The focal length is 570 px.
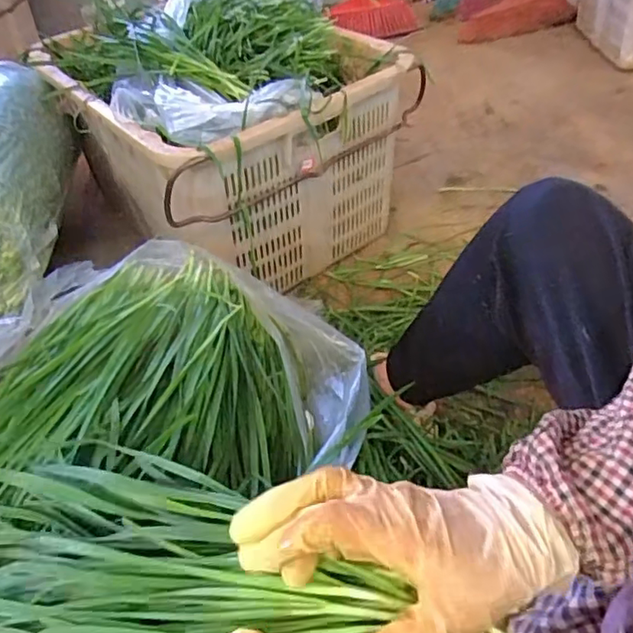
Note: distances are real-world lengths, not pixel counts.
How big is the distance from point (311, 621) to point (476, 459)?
488 millimetres

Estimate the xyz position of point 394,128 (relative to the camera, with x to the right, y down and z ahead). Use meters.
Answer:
(0.131, -0.321, 0.946)

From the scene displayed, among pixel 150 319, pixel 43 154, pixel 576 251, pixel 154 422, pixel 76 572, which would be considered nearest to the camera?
pixel 76 572

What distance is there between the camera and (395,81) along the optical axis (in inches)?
34.49

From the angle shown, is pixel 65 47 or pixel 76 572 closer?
pixel 76 572

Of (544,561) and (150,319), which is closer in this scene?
(544,561)

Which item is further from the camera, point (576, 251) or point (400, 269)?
point (400, 269)

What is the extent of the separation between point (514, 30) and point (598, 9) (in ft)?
0.844

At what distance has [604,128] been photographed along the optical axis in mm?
1452

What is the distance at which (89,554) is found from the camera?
0.365 metres

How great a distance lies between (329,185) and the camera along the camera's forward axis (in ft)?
3.043

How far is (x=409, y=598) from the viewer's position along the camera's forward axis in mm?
308

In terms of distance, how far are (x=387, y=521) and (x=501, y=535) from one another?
0.058m

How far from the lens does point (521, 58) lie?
1686 mm

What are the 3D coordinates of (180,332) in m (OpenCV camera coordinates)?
(-0.152, 0.017, 0.630)

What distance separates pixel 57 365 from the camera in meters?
0.612

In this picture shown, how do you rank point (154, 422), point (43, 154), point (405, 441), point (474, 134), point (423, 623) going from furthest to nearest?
point (474, 134) → point (43, 154) → point (405, 441) → point (154, 422) → point (423, 623)

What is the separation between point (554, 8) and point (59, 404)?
1.926 metres

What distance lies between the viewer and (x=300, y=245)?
3.207 feet

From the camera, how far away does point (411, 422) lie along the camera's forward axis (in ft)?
2.463

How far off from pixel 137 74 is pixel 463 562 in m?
0.829

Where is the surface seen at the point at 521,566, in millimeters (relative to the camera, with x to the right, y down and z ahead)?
(97, 118, 289)

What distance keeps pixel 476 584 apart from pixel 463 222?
978 mm
